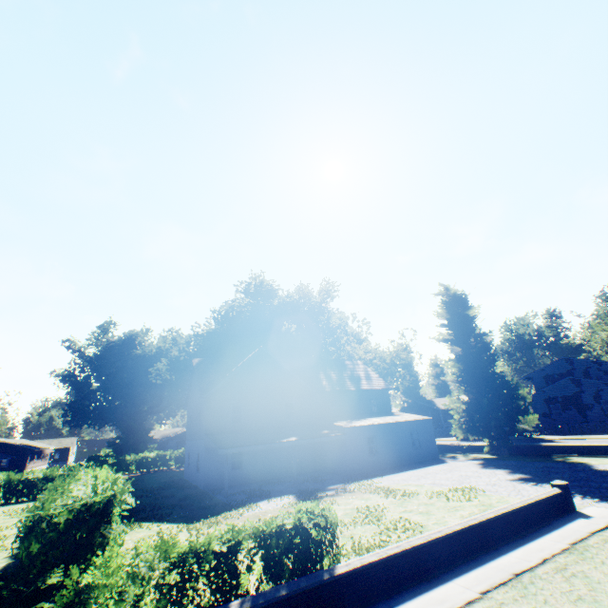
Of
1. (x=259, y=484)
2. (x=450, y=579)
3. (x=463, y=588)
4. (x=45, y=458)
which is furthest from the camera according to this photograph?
(x=45, y=458)

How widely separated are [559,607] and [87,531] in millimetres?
9412

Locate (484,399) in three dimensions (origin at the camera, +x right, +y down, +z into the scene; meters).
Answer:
(14.74, 7.78, 24.77)

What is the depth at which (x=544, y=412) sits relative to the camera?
4012cm

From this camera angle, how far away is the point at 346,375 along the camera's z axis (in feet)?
115

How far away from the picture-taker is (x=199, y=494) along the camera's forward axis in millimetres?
21250

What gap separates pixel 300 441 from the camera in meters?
22.6

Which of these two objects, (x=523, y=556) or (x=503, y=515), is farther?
(x=503, y=515)

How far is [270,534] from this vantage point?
685cm

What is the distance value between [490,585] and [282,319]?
41169 millimetres

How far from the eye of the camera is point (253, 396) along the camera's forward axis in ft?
89.6

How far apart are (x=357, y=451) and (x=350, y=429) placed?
175 centimetres

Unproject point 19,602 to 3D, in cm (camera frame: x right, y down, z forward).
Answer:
(-529, 556, 566)

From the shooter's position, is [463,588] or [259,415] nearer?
[463,588]

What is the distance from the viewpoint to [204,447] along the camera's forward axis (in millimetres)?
24062

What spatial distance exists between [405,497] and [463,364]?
16330 millimetres

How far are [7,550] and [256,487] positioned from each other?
13.1 m

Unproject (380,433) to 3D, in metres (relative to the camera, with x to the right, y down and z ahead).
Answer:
(6.59, 11.17, 26.19)

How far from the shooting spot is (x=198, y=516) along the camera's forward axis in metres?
15.7

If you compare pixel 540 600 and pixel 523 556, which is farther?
pixel 523 556

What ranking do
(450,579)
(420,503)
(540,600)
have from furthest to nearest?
1. (420,503)
2. (450,579)
3. (540,600)

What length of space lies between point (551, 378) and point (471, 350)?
101ft

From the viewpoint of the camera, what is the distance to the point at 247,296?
4997 cm
